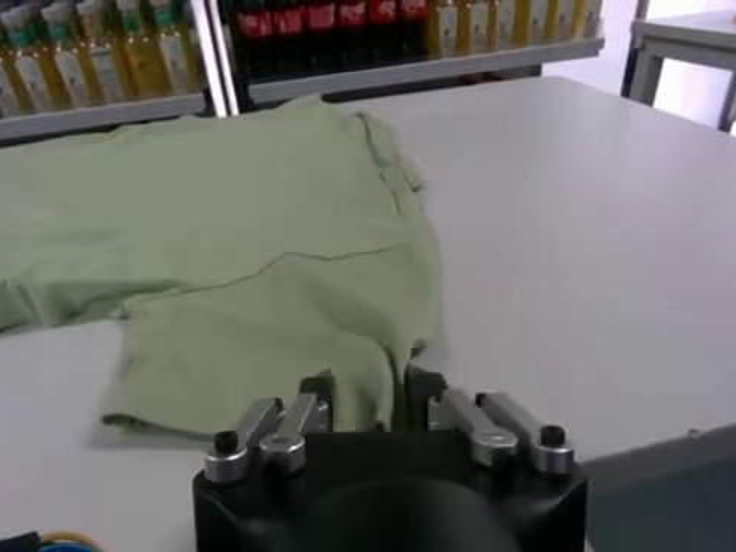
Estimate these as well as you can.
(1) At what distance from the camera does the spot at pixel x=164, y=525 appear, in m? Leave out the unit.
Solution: 0.183
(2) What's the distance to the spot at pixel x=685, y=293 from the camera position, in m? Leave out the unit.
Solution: 0.276
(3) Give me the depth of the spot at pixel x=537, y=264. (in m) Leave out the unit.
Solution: 0.304
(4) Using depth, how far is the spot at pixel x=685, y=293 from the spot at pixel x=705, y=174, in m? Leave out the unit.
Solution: 0.168
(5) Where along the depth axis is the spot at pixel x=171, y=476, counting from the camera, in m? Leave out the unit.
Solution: 0.200
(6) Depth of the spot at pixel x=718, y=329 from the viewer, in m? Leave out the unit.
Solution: 0.252
